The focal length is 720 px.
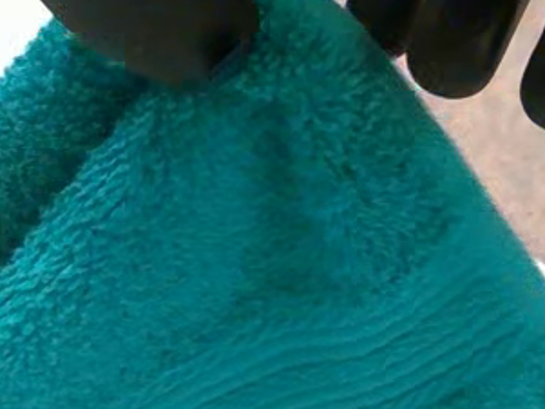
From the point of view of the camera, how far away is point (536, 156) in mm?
718

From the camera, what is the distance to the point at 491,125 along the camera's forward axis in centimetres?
75.0

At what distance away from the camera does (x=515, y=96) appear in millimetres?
727

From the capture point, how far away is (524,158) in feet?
2.388
